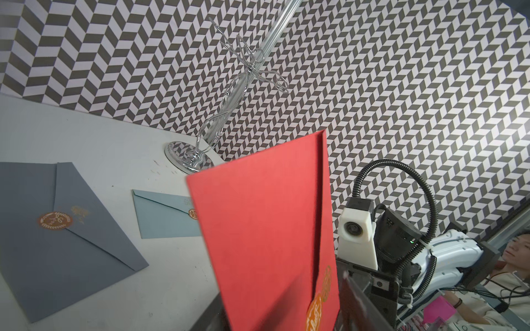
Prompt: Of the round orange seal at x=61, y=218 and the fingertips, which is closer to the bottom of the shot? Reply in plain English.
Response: The fingertips are nearer the bottom of the shot than the round orange seal at x=61, y=218.

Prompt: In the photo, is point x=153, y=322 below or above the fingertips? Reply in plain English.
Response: Point x=153, y=322 appears below the fingertips in the photo.

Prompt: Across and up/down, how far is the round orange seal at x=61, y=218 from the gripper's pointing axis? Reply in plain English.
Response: The alignment correction needed for the round orange seal at x=61, y=218 in the gripper's own frame is 30 centimeters to the left and 7 centimeters down.

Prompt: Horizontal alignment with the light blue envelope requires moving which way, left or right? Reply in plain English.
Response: Horizontally, the light blue envelope is offset from the gripper to the left.

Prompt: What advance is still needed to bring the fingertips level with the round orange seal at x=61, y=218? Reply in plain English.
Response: Only counting the approach direction, the round orange seal at x=61, y=218 is forward of the fingertip plane by 14 centimeters.

